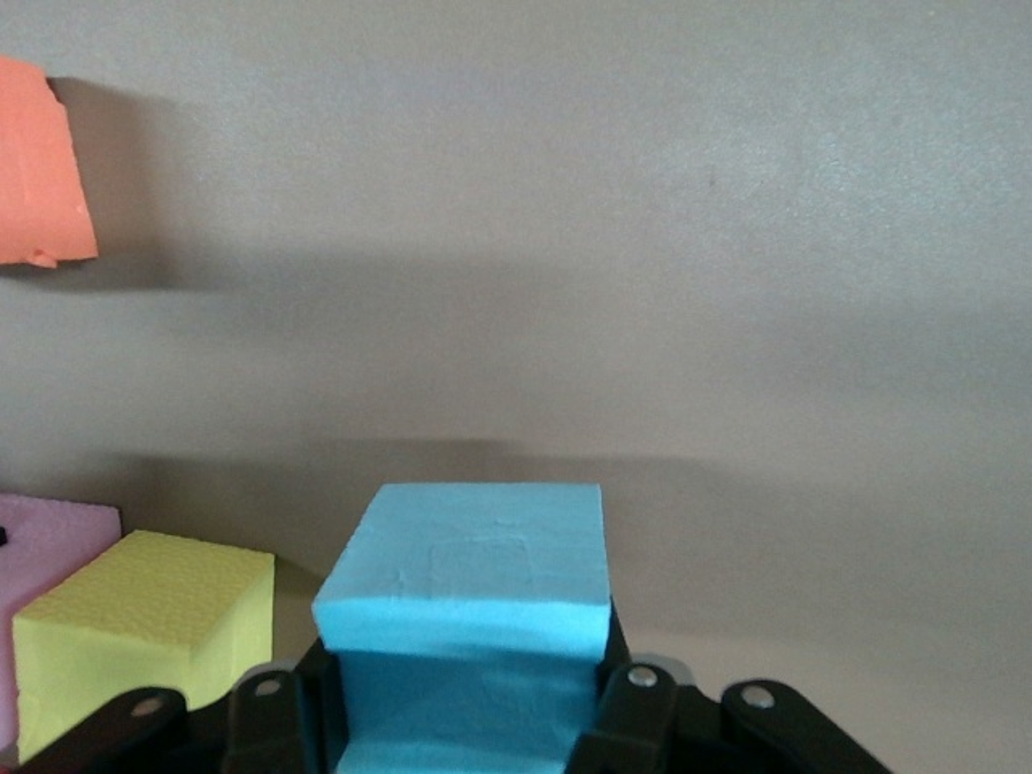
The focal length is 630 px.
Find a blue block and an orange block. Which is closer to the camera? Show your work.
Blue block: at (460, 605), depth ≈ 11.8 cm
Orange block: at (44, 216), depth ≈ 20.0 cm
Depths: 11.8 < 20.0
Closer: blue block
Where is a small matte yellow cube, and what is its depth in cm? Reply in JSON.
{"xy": [170, 611], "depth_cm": 20.6}
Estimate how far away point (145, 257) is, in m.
0.221
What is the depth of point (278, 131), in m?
0.207
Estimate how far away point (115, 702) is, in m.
0.106
